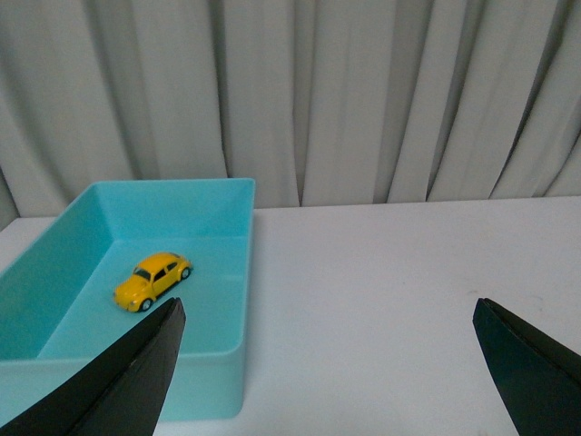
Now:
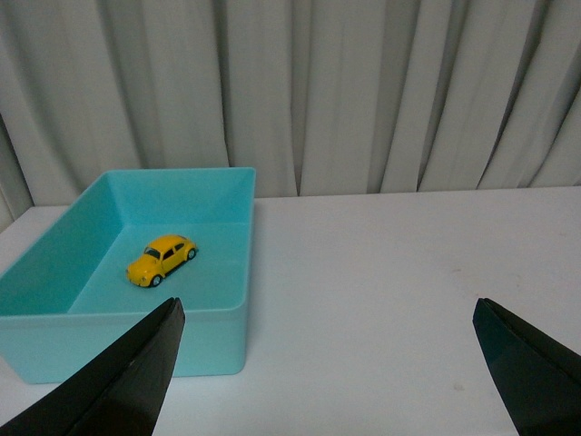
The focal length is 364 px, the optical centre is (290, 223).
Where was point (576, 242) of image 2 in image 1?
out of view
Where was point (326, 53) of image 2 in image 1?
[328, 53]
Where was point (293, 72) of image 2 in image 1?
[295, 72]
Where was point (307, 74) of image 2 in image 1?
[309, 75]
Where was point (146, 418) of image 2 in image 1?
on the gripper
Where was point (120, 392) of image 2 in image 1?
on the gripper
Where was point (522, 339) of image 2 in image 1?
on the gripper
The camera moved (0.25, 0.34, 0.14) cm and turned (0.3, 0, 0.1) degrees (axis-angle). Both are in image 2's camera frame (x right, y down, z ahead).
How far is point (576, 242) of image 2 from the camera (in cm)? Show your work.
In image 1: out of view, so can't triangulate
Depth by eye ≈ 58.4 cm
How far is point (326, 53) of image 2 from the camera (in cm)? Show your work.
In image 1: (328, 53)
Lens distortion: small
Corrected for the turn = (328, 53) rotated by (-0.3, 0, -0.1) degrees = (328, 55)
Parallax in x = 328 - 326 = 2 px, too small to triangulate
Depth by eye ≈ 53.1 cm
